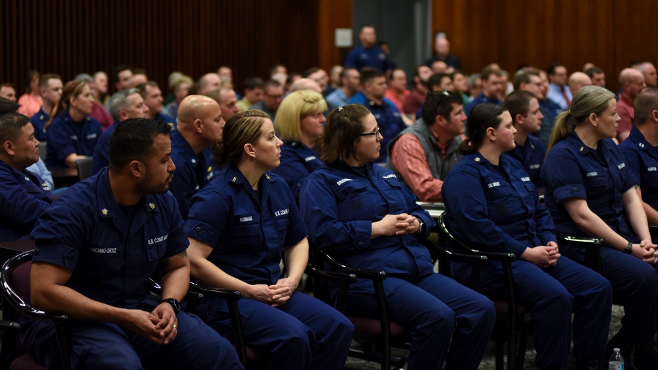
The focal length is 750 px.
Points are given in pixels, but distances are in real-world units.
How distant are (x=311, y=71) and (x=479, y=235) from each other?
6.92 meters

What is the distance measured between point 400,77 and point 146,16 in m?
4.25

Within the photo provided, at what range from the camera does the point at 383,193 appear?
329cm

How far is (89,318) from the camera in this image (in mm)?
2291

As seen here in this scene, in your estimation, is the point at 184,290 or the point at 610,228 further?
the point at 610,228

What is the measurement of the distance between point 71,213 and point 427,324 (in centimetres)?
140

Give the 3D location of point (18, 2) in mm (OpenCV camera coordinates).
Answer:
(-4115, -2416, 10000)

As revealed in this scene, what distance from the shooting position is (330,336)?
9.02 ft

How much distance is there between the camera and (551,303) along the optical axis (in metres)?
3.24

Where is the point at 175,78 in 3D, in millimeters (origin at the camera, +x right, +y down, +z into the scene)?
(-2069, -1443, 10164)

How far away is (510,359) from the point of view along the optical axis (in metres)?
3.28

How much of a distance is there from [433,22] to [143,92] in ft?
24.8

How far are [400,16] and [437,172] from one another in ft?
32.3

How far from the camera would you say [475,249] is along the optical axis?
3385 millimetres

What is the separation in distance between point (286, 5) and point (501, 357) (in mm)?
11166

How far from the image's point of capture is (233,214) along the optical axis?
111 inches

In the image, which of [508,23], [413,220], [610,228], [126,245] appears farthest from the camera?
[508,23]

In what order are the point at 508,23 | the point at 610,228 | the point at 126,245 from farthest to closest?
the point at 508,23 → the point at 610,228 → the point at 126,245

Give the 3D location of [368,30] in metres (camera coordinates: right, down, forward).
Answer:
(0.64, -2.50, 12.20)

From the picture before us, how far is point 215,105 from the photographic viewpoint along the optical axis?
410cm

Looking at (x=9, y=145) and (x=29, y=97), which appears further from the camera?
(x=29, y=97)

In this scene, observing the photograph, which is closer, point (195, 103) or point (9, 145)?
point (9, 145)

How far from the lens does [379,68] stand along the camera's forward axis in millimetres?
12125
